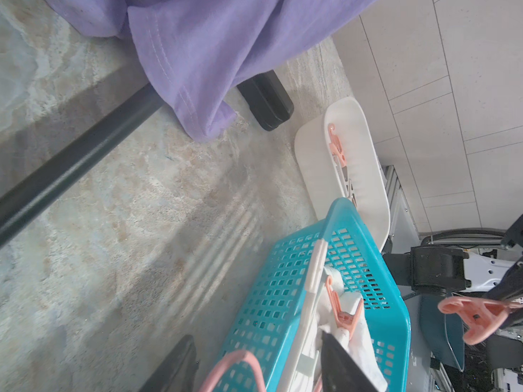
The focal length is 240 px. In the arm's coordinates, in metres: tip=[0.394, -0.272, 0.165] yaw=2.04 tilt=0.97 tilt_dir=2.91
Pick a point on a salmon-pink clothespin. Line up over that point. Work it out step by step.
Salmon-pink clothespin: pixel (346, 321)
Where the gripper would land: (140, 301)
Error right in the image ≈ 0.201 m
Error up in the image ≈ -0.033 m
Image right, in the arm's axes = (cos(yaw), sin(yaw)) = (cos(2.04), sin(2.04)) = (-0.452, 0.892)
Image up, in the arm's axes = (-sin(yaw), cos(yaw)) = (-0.892, -0.452)
Move = error right * image right + error up * image up = 0.201 * (-0.452, 0.892) + (-0.033) * (-0.892, -0.452) = (-0.061, 0.194) m
Goal = tip + move = (0.394, -0.272) + (-0.061, 0.194) = (0.333, -0.078) m
Distance to move = sqrt((-0.061)^2 + 0.194^2) = 0.203 m
Lined up before moving (within 0.02 m)? 0.203 >= 0.02, so no
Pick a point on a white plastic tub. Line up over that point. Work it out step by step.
White plastic tub: pixel (344, 113)
Where the gripper would land: (140, 301)
Error right in the image ≈ 0.304 m
Error up in the image ≈ 0.272 m
Image right, in the arm's axes = (cos(yaw), sin(yaw)) = (cos(2.04), sin(2.04)) = (-0.452, 0.892)
Image up, in the arm's axes = (-sin(yaw), cos(yaw)) = (-0.892, -0.452)
Move = error right * image right + error up * image up = 0.304 * (-0.452, 0.892) + 0.272 * (-0.892, -0.452) = (-0.380, 0.148) m
Goal = tip + move = (0.394, -0.272) + (-0.380, 0.148) = (0.014, -0.124) m
Distance to move = sqrt((-0.380)^2 + 0.148^2) = 0.408 m
Lined up before moving (within 0.02 m)? 0.408 >= 0.02, so no
